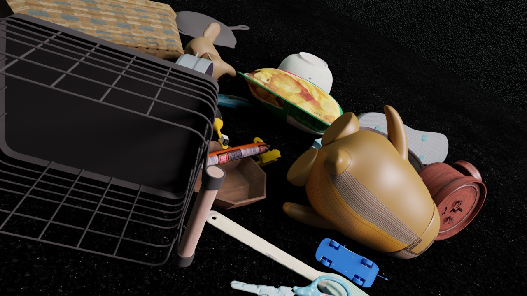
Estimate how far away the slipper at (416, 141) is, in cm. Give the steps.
Edge pixels: (359, 124), (447, 154)
Physical size across the line of sight ≈ 20.1 cm
Size in the image = √((447 − 359)² + (154 − 124)²) = 93 px
Focal length ≈ 380 px
Distance from the camera = focal length × physical size / size in the image = 380 × 20.1 / 93 = 82.1 cm
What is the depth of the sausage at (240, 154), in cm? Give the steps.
Edge pixels: (206, 160), (267, 146)
Physical size across the line of sight ≈ 8.6 cm
Size in the image = √((267 − 206)² + (160 − 146)²) = 63 px
Distance from the camera = focal length × physical size / size in the image = 380 × 8.6 / 63 = 51.9 cm
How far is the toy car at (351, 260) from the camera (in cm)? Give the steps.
Edge pixels: (321, 241), (387, 280)
Physical size across the line of sight ≈ 9.7 cm
Size in the image = √((387 − 321)² + (280 − 241)²) = 77 px
Distance from the camera = focal length × physical size / size in the image = 380 × 9.7 / 77 = 47.9 cm
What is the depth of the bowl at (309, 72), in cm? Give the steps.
Edge pixels: (283, 59), (332, 84)
Physical size across the line of sight ≈ 14.4 cm
Size in the image = √((332 − 283)² + (84 − 59)²) = 55 px
Distance from the camera = focal length × physical size / size in the image = 380 × 14.4 / 55 = 99.5 cm
